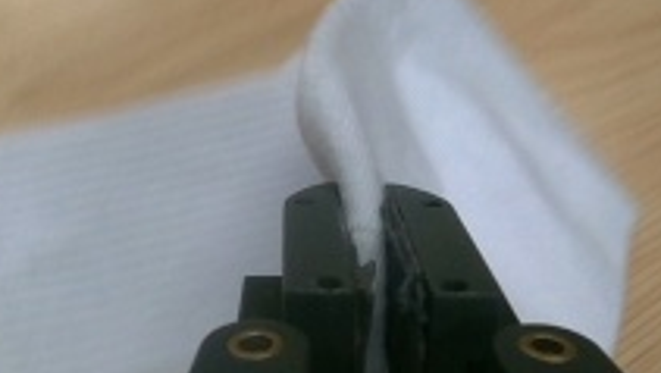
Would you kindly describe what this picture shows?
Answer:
A black gripper is pinching a fold of white fabric that lies on a light wooden surface.
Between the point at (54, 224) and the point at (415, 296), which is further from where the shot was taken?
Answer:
The point at (54, 224)
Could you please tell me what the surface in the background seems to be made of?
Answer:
The surface seems to be made of light-coloured wood.
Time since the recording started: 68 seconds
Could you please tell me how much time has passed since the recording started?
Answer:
68 seconds have passed since the recording started.
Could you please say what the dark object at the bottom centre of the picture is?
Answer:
It is a black two-jawed gripper.
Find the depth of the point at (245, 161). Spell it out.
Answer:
One hundred seventy-two millimetres
